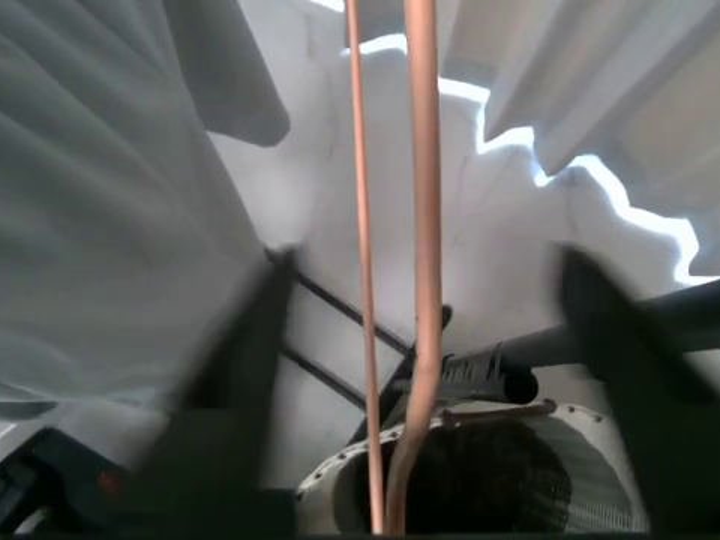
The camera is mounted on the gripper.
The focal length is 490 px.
camera distance: point x=399, y=68 less than point x=606, y=84?
no
camera distance: point x=15, y=492 less than point x=501, y=89?
yes
camera distance: point x=357, y=392 less than point x=305, y=62?
yes
Give me the range from the camera to point x=536, y=170. Report lengths in mm.
~1223 millimeters
What is the distance between point x=357, y=392 and point x=536, y=170, measured point to point in mm?
~718 millimeters
